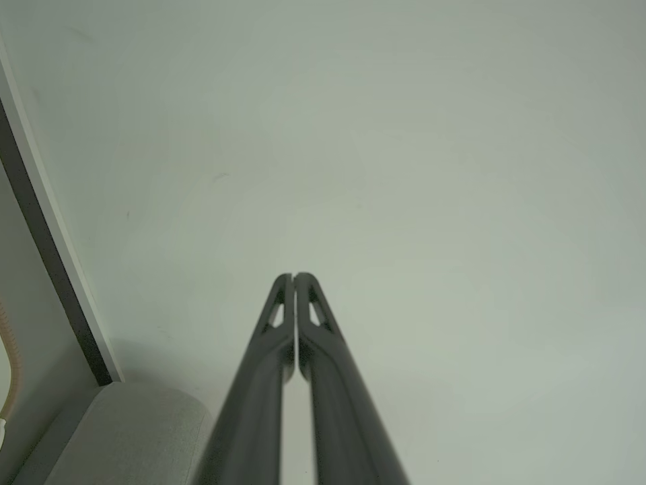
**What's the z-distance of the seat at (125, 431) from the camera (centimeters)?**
about 55 centimeters

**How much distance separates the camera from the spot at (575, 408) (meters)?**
about 0.89 meters

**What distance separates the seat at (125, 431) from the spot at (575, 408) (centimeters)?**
about 108 centimeters

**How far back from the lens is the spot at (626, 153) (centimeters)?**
about 58 centimeters

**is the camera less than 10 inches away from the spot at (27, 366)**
no

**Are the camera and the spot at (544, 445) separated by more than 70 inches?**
no

